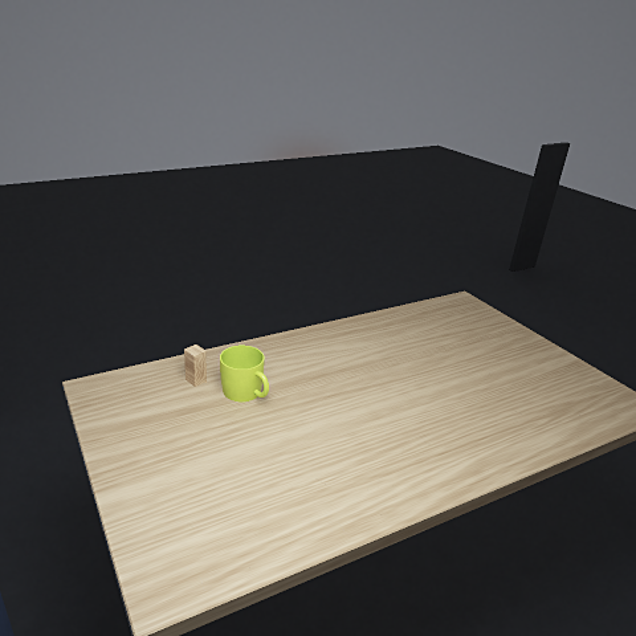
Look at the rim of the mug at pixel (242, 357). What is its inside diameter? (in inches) 3.0
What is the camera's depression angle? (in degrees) 29
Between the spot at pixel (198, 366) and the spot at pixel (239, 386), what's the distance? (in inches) 3.7
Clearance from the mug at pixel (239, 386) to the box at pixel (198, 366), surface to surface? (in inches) 1.3
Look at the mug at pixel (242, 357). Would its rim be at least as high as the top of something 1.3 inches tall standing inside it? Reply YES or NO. YES.
